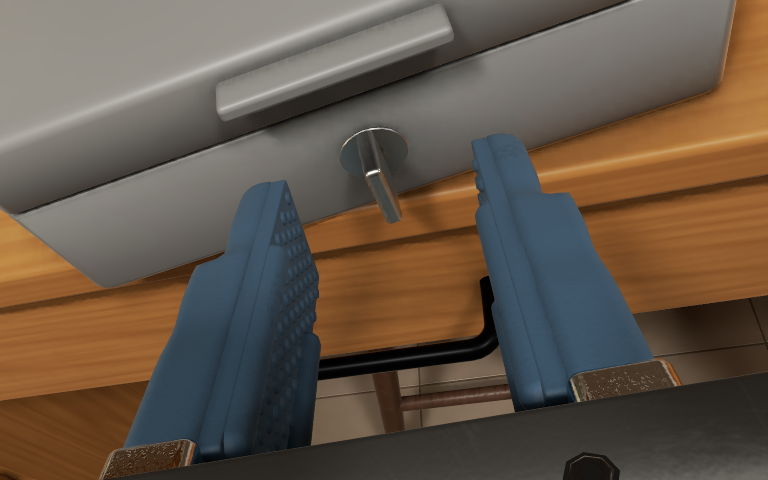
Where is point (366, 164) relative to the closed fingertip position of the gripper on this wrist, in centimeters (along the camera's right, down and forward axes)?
(-0.7, -1.7, 5.4)

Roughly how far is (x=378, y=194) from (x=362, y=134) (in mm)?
20

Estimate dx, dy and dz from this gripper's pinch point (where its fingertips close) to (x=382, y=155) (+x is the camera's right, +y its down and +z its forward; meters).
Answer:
(-0.002, -0.022, 0.070)

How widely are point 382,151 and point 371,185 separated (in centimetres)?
2.0

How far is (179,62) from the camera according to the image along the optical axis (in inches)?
7.69

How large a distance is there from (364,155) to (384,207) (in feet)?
0.06

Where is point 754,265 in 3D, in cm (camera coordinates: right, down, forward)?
(17.2, 1.2, 31.1)

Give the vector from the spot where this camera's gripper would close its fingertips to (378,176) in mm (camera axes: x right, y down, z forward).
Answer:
(-3, -13, 53)

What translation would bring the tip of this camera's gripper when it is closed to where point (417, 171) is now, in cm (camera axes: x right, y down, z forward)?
(1.1, -1.8, 8.7)

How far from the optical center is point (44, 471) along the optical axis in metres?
0.67

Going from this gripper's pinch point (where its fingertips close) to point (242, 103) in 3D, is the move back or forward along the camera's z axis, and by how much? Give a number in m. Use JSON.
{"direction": "forward", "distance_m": 0.034}

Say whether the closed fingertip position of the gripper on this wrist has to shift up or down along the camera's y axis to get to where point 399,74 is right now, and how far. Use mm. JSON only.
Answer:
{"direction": "up", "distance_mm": 44}

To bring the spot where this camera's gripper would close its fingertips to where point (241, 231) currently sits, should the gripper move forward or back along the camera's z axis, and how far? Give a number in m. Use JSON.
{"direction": "back", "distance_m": 0.022}

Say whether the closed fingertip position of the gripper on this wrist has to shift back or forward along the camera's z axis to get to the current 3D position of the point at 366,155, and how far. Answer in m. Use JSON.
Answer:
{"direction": "forward", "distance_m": 0.056}

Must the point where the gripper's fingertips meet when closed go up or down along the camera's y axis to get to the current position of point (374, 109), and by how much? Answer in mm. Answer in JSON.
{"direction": "up", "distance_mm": 35}

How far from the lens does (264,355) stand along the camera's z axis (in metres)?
0.10

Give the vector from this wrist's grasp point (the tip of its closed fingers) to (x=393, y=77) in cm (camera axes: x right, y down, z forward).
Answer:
(0.1, -4.3, 5.1)

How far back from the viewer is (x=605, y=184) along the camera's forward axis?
0.24 m

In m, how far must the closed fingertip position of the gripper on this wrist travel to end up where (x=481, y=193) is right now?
0.02

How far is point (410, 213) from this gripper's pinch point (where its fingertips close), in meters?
0.10
